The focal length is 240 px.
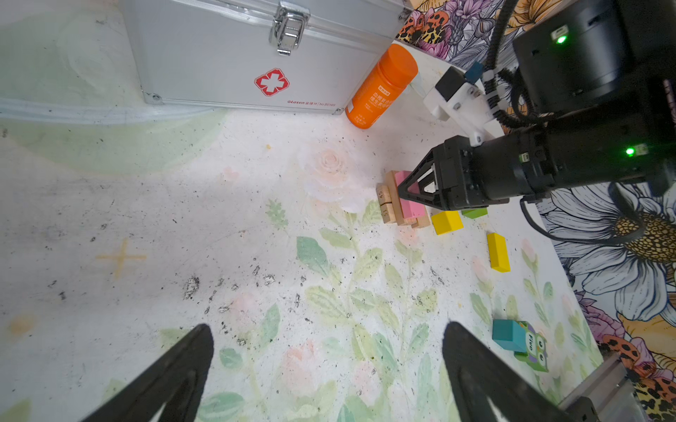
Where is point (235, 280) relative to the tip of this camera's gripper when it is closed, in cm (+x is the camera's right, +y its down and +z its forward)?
(-9.2, 2.0, 13.9)

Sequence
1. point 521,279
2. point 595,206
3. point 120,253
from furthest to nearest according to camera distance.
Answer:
point 595,206, point 521,279, point 120,253

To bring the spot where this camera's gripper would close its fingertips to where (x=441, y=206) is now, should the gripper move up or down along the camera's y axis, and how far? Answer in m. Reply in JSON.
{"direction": "up", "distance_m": 0.047}

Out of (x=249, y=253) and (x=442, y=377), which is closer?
(x=249, y=253)

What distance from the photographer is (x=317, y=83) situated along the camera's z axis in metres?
0.30

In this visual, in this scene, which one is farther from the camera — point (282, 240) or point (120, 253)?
point (282, 240)

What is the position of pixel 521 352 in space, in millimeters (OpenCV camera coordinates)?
(294, 213, 362)

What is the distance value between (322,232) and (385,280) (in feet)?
0.34

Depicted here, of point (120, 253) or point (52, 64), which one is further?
point (52, 64)

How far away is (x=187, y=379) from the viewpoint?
8.0 cm

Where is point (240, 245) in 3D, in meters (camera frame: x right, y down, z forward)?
(-0.092, 0.041, 0.246)

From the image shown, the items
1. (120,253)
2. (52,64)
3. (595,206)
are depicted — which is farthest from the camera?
(595,206)

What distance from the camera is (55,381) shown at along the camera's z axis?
6.39 inches

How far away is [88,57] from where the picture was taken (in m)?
0.24

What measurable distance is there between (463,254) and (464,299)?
71 mm

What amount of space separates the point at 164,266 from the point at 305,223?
142 millimetres

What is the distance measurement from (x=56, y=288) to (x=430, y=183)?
0.37 m

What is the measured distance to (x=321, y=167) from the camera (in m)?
0.33

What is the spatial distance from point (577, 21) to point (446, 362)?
20.4 centimetres

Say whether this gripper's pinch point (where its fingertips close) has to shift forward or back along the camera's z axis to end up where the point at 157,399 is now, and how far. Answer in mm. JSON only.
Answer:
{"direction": "back", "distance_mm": 28}

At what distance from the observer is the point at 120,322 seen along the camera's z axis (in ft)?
0.61

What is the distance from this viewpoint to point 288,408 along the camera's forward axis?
0.22 metres

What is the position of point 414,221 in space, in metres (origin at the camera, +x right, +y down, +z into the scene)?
(0.118, 0.024, 0.331)

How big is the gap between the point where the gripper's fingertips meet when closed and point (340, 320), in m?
0.19

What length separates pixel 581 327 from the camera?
489 millimetres

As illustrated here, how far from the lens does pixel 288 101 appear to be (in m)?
0.31

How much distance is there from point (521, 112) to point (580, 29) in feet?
0.26
